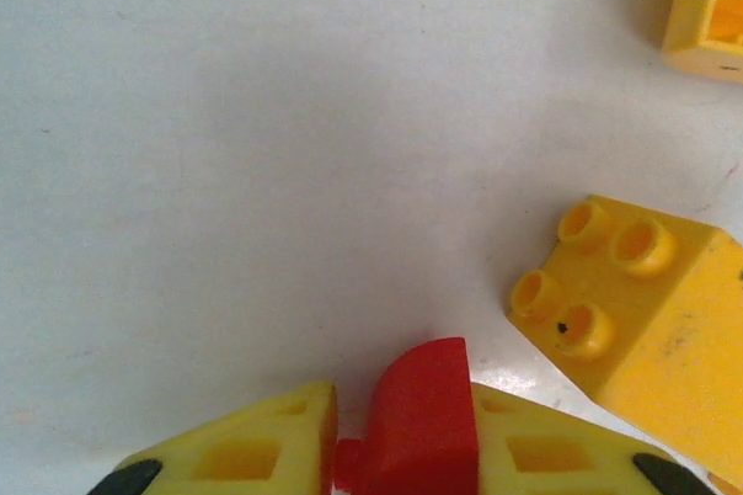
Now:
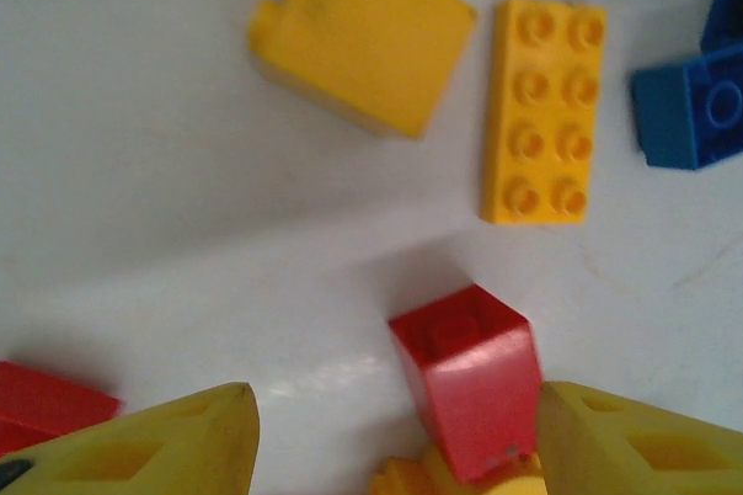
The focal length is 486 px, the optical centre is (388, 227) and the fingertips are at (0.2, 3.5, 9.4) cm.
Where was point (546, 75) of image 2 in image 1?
out of view
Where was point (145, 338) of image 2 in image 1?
out of view
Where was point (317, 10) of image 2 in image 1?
[674, 345]
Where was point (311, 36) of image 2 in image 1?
[660, 376]
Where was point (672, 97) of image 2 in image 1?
out of view
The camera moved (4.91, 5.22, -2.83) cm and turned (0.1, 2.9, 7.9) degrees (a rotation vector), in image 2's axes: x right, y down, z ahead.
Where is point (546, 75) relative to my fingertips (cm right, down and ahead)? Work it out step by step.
Same point in image 1: out of view, so can't triangulate
Estimated depth: about 13.5 cm
Right of the camera = (x - centre x) * depth / focal length = (546 - 388) * 13.5 / 486 = 4.4 cm
Down from the camera = (y - centre y) * depth / focal length = (75 - 227) * 13.5 / 486 = -4.2 cm
From the fingertips = (right, down, depth) - fingertips = (4.4, -4.2, 13.5) - (0.2, 3.5, 9.4) = (4.2, -7.7, 4.1) cm
Between the fingers? no
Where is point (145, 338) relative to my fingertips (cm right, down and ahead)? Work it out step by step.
Same point in image 1: out of view, so can't triangulate
Estimated depth: about 13.1 cm
Right of the camera = (x - centre x) * depth / focal length = (145 - 388) * 13.1 / 486 = -6.5 cm
Down from the camera = (y - centre y) * depth / focal length = (338 - 227) * 13.1 / 486 = 3.0 cm
From the fingertips = (right, down, depth) - fingertips = (-6.5, 3.0, 13.1) - (0.2, 3.5, 9.4) = (-6.7, -0.5, 3.7) cm
Between the fingers? no
